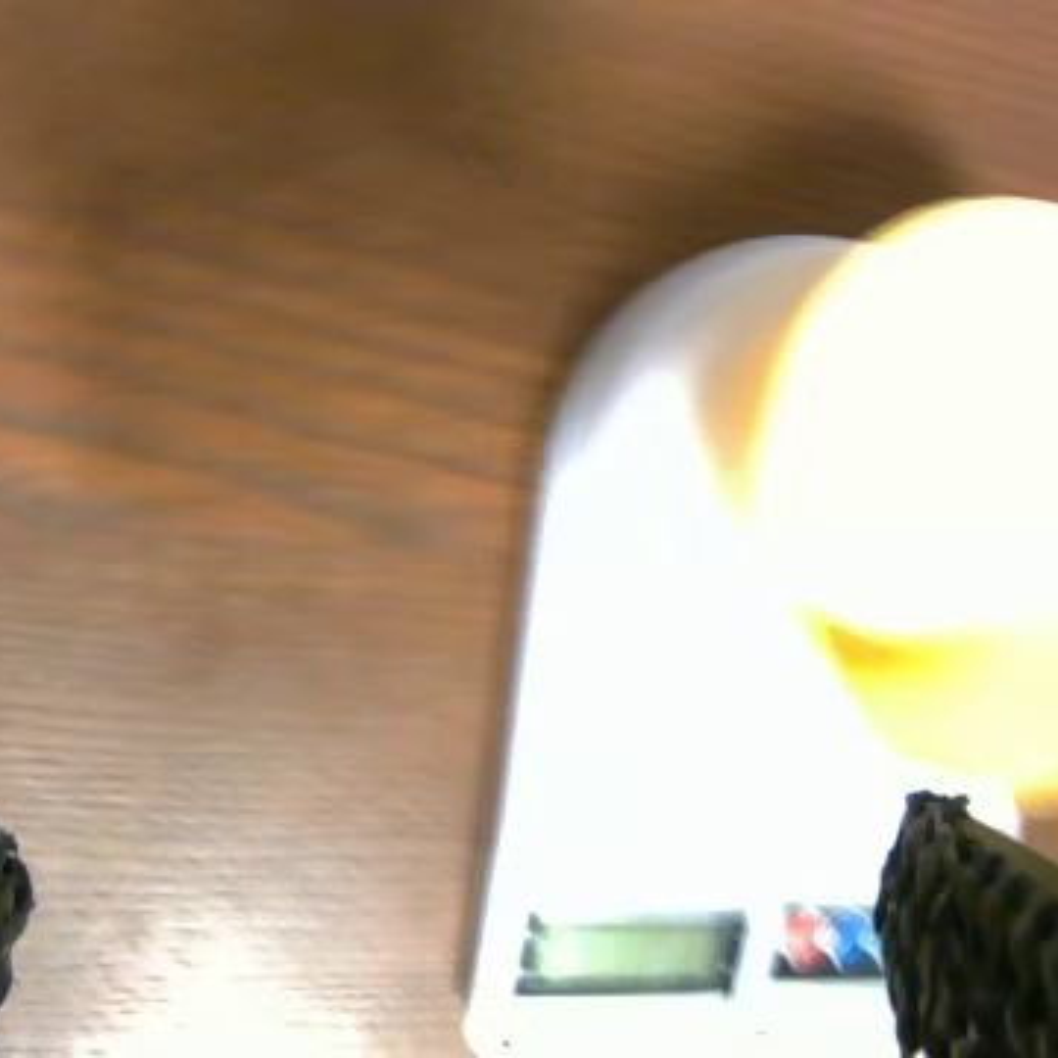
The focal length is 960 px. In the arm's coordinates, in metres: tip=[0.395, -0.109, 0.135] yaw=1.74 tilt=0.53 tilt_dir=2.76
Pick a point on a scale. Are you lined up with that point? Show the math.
Scale: pixel (706, 780)
Going straight down, the gripper lands at: (274, 657)
Error right in the picture ≈ 0.107 m
Error up in the picture ≈ -0.032 m
Picture right, in the arm's axes = (cos(yaw), sin(yaw)) = (cos(1.74), sin(1.74)) = (-0.168, 0.986)
Picture up, in the arm's axes = (-sin(yaw), cos(yaw)) = (-0.986, -0.168)
Move = error right × picture right + error up × picture up = 0.107 × (-0.168, 0.986) + (-0.032) × (-0.986, -0.168) = (0.014, 0.111) m
New position = tip + move = (0.395, -0.109) + (0.014, 0.111) = (0.409, 0.002) m
Length of the move = √(0.014² + 0.111²) = 0.112 m
Lined up (within 0.02 m)? 0.112 ≥ 0.02, so no
